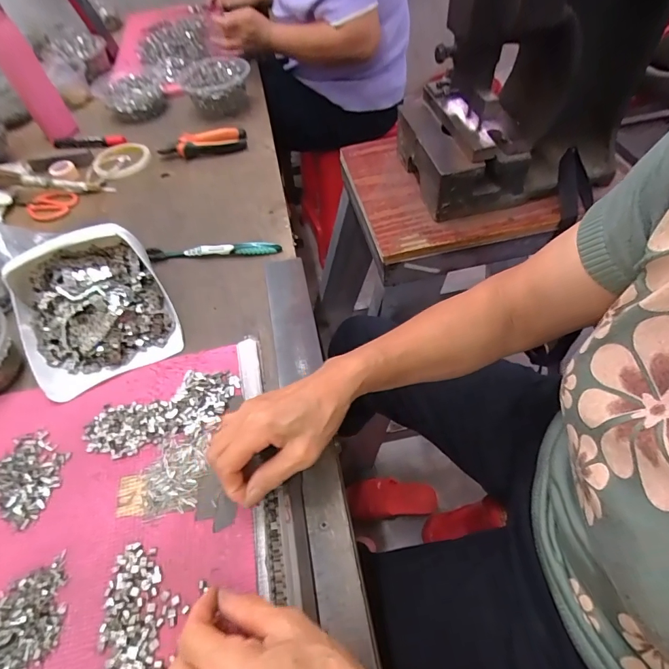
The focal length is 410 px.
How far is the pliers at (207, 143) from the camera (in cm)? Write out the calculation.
Edges: (157, 151), (247, 139)
Real size parallel to the image plane ≈ 16.0 cm
Size in the image = √((247 - 157)² + (151 - 139)²) = 91 px
Distance = focal length · real size / size in the image = 410 · 16.0 / 91 = 72.1 cm
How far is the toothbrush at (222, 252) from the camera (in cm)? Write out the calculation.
Edges: (148, 255), (281, 247)
Real size parallel to the image plane ≈ 18.1 cm
Size in the image = √((281 - 148)² + (255 - 247)²) = 133 px
Distance = focal length · real size / size in the image = 410 · 18.1 / 133 = 55.8 cm
